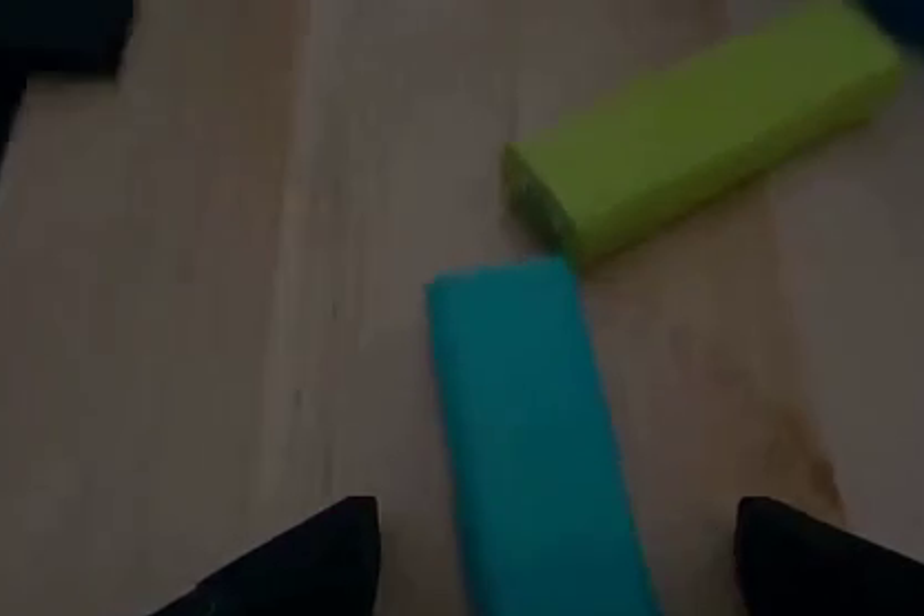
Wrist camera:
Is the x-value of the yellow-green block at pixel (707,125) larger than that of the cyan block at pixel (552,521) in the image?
yes
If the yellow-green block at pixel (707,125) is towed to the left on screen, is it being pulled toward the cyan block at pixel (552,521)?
yes
